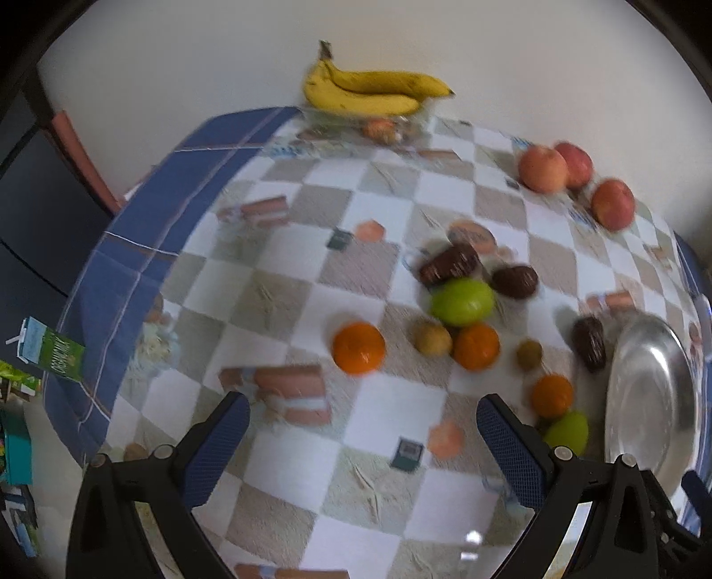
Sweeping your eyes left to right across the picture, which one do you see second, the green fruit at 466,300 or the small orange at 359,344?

The green fruit.

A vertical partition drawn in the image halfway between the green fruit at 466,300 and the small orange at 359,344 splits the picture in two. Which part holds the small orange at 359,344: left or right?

Left.

